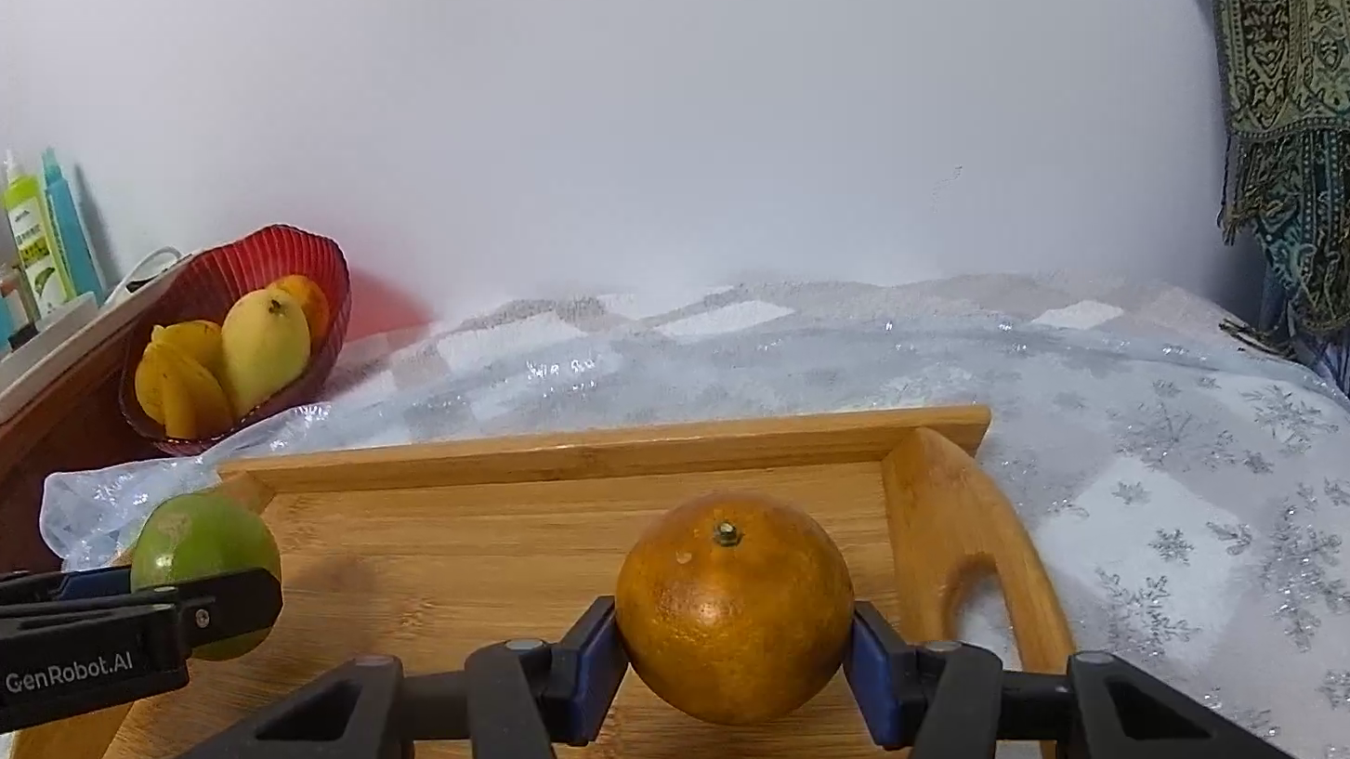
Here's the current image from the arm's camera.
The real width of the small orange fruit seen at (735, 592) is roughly 45 millimetres.
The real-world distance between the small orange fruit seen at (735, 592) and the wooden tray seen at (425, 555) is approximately 183 millimetres.
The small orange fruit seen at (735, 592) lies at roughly 120 millimetres from the camera.
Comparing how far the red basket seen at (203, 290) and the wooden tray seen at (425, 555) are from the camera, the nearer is the wooden tray.
